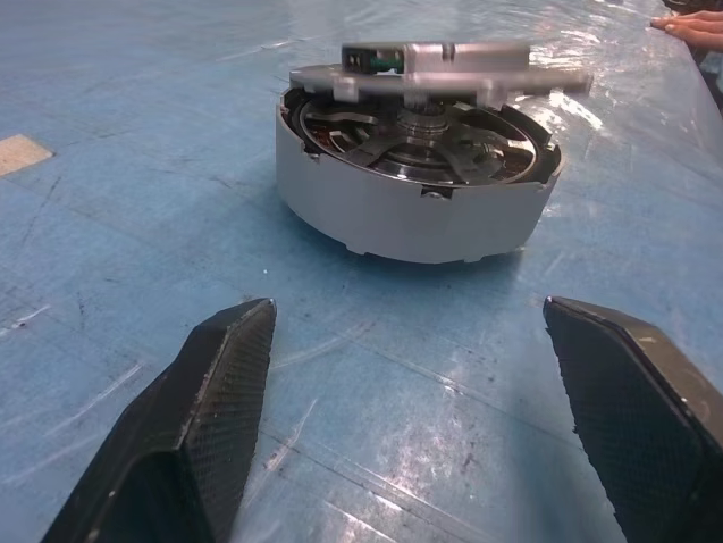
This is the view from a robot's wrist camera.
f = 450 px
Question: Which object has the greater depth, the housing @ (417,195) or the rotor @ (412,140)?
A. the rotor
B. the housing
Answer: A.

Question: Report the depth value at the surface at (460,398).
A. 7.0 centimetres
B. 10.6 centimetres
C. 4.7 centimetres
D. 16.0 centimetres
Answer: B.

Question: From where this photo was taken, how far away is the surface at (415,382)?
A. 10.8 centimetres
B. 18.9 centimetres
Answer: A.

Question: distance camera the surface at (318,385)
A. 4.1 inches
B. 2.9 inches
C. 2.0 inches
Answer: A.

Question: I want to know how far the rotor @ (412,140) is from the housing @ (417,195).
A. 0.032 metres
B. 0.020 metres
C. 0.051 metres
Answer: A.

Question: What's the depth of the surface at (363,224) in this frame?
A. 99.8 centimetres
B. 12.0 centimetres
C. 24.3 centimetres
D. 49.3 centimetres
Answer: B.

